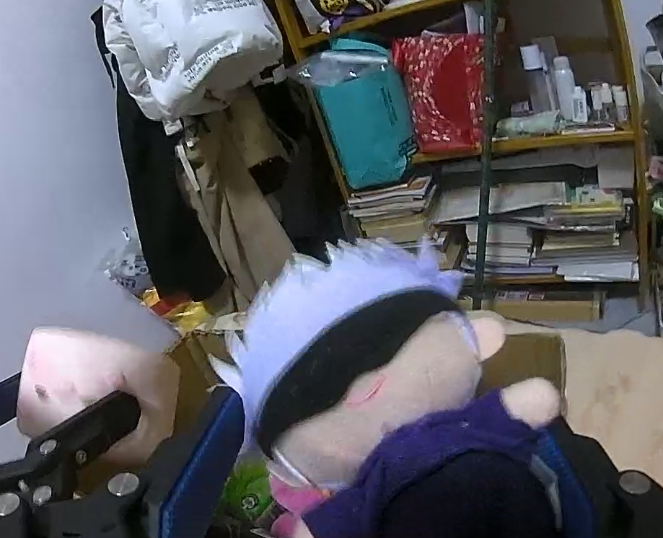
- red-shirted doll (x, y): no red-shirted doll in view
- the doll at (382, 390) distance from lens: 10 cm
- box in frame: true
